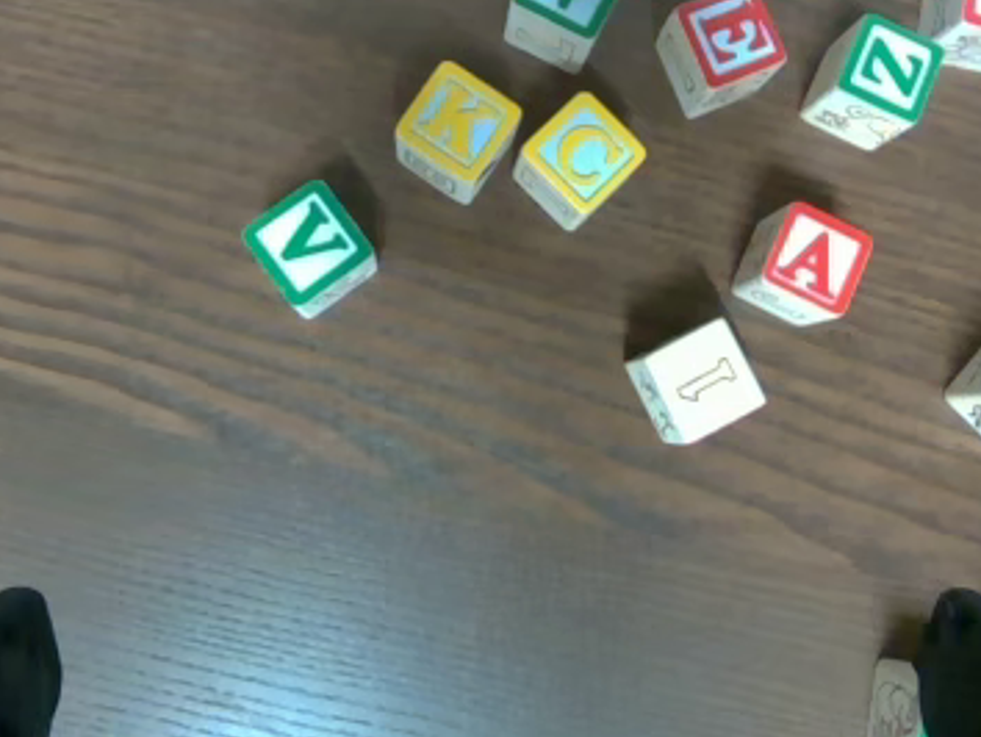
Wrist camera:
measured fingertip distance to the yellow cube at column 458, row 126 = 209 millimeters
